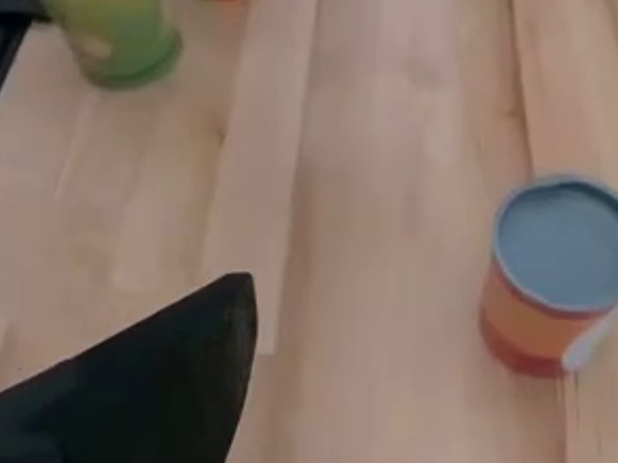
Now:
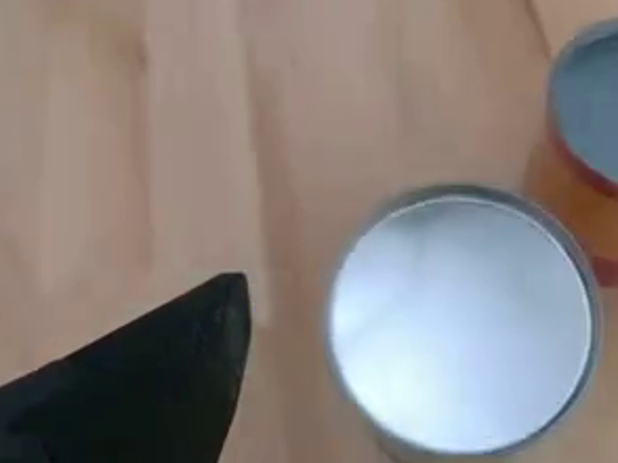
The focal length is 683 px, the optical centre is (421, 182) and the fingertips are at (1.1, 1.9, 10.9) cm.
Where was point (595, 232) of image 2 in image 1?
[518, 332]
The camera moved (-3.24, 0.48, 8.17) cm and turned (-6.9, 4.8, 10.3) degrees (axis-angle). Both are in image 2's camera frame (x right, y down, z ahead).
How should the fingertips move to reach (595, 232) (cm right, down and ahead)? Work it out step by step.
Same point in image 1: (518, 332)
Lens distortion: small
Corrected for the turn = (518, 332) rotated by (6.9, -4.8, -10.3) degrees = (476, 233)
Parallax in x = 476 - 595 = -119 px
Pixels from centre = 476 - 421 = 55 px
Depth = (focal length · move right - pixels from centre · move ahead) / parallax = (683 · (-3.24) - 55 · 8.17) / (-119) = (-2212.92 - 449.35) / (-119) = -2662.27 / (-119) = 22.4 cm
Right of the camera = (x - centre x) · depth / focal length = (595 - 421) · 22.4 / 683 = 5.7 cm
Down from the camera = (y - centre y) · depth / focal length = (232 - 182) · 22.4 / 683 = 1.6 cm
From the fingertips = (right, down, depth) - fingertips = (5.7, 1.6, 22.4) - (1.1, 1.9, 10.9) = (4.6, -0.3, 11.5) cm
Between the fingers? no
